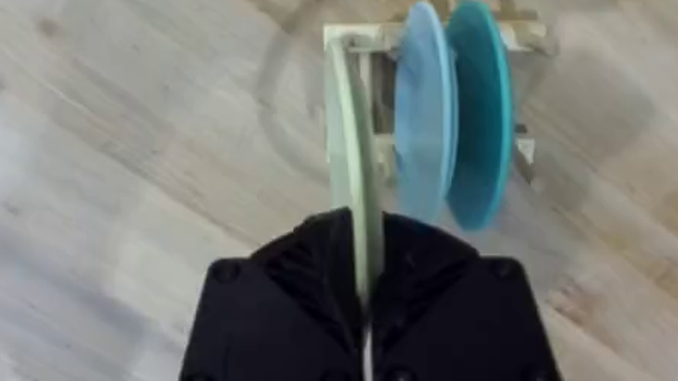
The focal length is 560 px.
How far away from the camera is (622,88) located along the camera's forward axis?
329 millimetres

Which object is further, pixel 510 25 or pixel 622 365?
pixel 622 365

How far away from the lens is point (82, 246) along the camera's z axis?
0.396 meters

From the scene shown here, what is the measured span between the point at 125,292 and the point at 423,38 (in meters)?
0.283

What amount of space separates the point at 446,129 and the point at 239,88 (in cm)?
16.5

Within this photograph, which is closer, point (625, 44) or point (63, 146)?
point (625, 44)

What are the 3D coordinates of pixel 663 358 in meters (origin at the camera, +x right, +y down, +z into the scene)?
(0.235, 0.123, 0.395)

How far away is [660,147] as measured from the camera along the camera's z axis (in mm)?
340

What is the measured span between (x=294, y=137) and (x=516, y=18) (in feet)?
0.498

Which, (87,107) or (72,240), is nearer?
(87,107)

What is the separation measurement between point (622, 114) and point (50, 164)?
0.368 m

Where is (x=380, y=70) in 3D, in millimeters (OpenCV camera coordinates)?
(25, -73, 335)

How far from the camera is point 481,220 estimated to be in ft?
0.825

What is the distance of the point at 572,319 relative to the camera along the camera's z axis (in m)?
0.389

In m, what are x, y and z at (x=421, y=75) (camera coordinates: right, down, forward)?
(0.041, -0.057, 0.270)

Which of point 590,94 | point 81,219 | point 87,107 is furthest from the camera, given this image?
point 81,219

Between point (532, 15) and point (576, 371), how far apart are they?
0.847ft

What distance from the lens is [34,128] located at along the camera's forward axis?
0.367 metres

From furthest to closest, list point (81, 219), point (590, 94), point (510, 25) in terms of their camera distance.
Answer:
1. point (81, 219)
2. point (590, 94)
3. point (510, 25)

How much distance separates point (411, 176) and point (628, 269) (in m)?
0.190

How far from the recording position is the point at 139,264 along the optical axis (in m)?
0.398

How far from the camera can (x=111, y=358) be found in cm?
43.0

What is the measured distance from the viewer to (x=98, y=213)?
38.6cm
